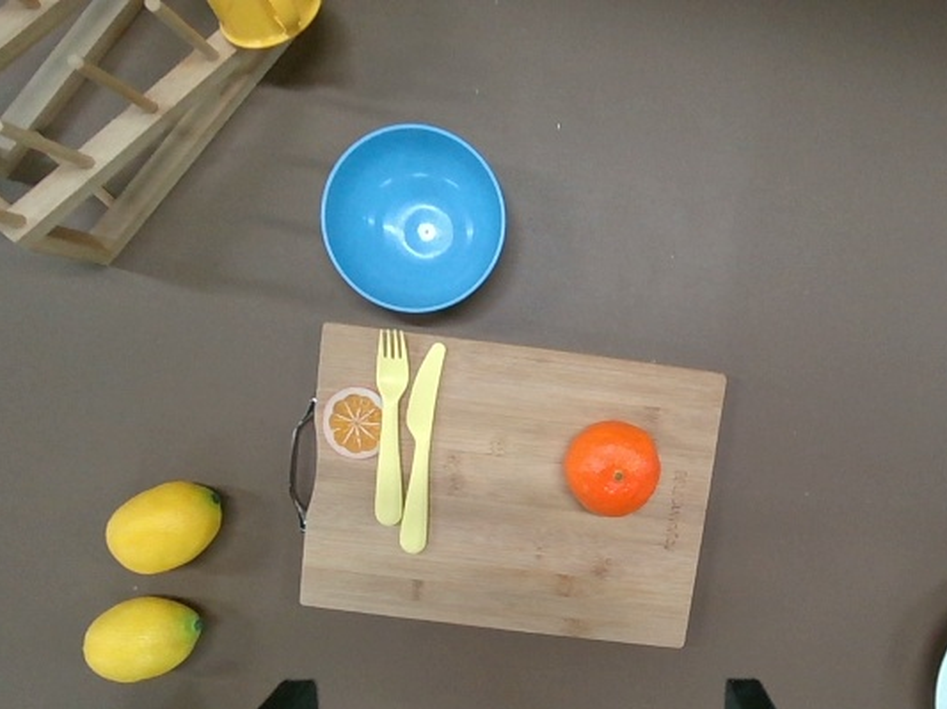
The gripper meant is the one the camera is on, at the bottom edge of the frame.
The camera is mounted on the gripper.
what depth is the orange seen at column 610, row 457 at
Round it. -> about 0.51 m
what depth is the cutting board seen at column 516, row 558 at
Round it. -> about 0.58 m
Left or right: where is the orange seen at column 610, row 457 relative to the jaws? -> right
Left/right offset of the cutting board seen at column 516, row 558 with respect to the end effector? Round it. -> left 0.03 m
End effector frame, image vertical: up or down toward the orange seen at column 610, row 457? -> up
